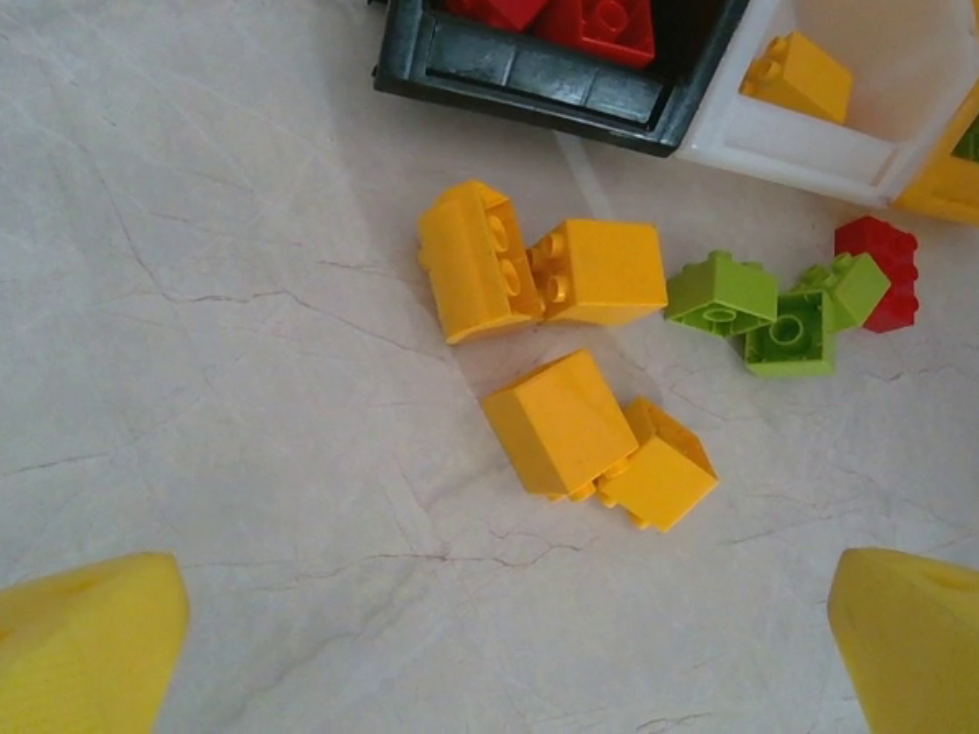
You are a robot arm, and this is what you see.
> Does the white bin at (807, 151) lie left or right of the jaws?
The white bin at (807, 151) is positioned to the gripper's right.
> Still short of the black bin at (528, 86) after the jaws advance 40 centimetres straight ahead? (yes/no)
no
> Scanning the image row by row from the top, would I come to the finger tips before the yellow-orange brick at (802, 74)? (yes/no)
No.
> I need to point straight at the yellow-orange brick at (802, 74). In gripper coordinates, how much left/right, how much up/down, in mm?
In the end effector's frame, pointing the fingers straight at the yellow-orange brick at (802, 74) calls for a shift of 135 millimetres to the right and 54 millimetres up.
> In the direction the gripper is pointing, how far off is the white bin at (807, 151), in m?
Only counting the approach direction, the white bin at (807, 151) is forward of the fingertip plane by 0.210 metres.
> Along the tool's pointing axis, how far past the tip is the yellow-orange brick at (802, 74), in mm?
Depth-wise, along the approach, the yellow-orange brick at (802, 74) lies in front of the fingers by 242 millimetres.
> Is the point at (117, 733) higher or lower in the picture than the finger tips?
In the picture, the point at (117, 733) appears lower than the finger tips.
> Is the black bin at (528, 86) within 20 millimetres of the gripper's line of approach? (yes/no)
no
